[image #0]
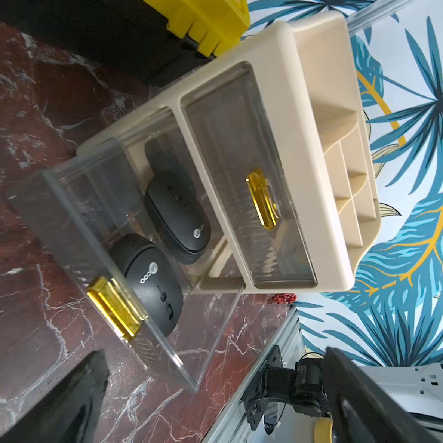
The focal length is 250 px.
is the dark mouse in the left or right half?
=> Left.
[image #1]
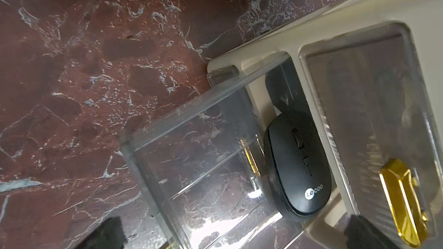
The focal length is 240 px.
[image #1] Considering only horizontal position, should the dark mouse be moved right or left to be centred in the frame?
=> Left.
